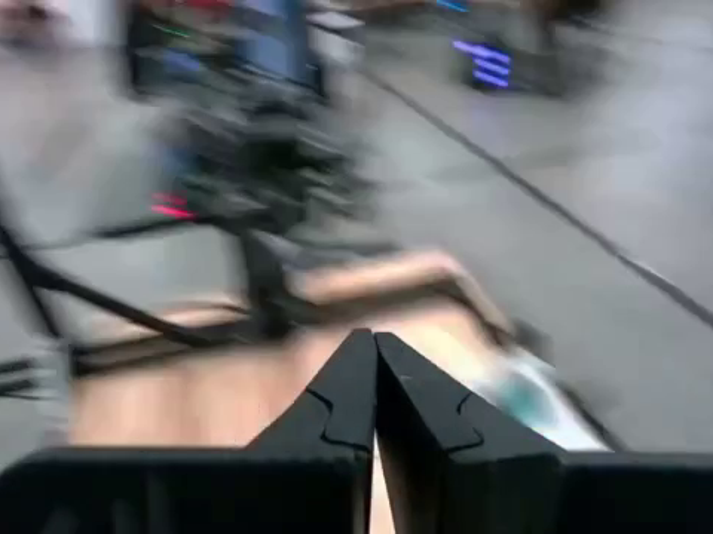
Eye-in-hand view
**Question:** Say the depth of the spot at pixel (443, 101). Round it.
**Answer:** approx. 5.11 m

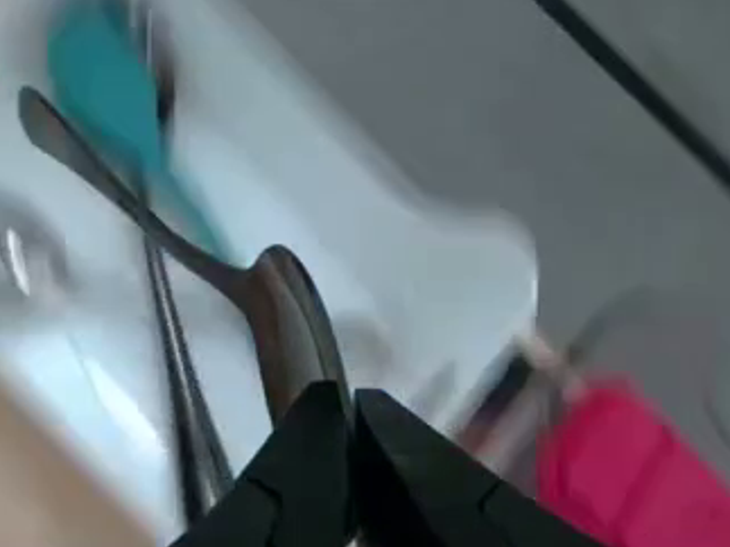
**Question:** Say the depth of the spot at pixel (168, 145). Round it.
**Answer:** approx. 0.28 m

